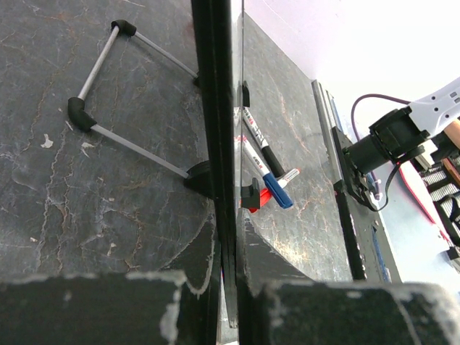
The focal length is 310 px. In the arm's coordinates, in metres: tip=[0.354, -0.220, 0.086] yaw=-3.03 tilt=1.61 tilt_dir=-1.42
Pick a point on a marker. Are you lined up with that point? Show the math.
Marker: pixel (282, 198)
Spot straight below the gripper: (148, 274)
Error right in the picture ≈ 0.124 m
Error up in the picture ≈ 0.115 m
Picture right, in the arm's axes = (cos(yaw), sin(yaw)) = (cos(-3.03), sin(-3.03)) = (-0.994, -0.111)
Picture up, in the arm's axes = (-sin(yaw), cos(yaw)) = (0.111, -0.994)
Move = error right * picture right + error up * picture up = 0.124 * (-0.994, -0.111) + 0.115 * (0.111, -0.994) = (-0.110, -0.128) m
Goal = tip + move = (0.354, -0.220) + (-0.110, -0.128) = (0.244, -0.348) m
Distance to move = sqrt((-0.110)^2 + (-0.128)^2) = 0.169 m
Lined up (within 0.02 m)? 0.169 >= 0.02, so no
